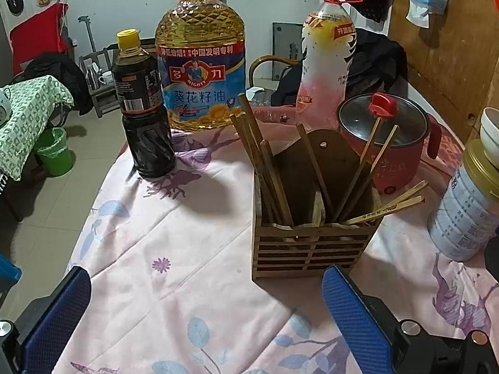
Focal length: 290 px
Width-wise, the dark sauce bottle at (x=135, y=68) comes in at 6.8 centimetres.
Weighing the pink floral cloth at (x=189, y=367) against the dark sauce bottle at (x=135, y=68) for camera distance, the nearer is the pink floral cloth.
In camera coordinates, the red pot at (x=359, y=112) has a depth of 42.5 centimetres.
